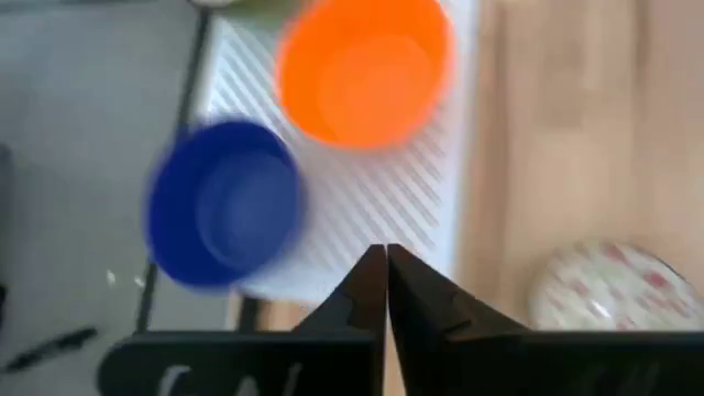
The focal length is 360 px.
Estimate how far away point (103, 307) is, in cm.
158.9
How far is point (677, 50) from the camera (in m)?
0.346
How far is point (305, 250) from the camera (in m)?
0.262
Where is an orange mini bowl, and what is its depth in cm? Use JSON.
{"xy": [363, 62], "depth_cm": 27.1}
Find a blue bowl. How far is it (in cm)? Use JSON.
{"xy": [226, 198], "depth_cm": 28.7}
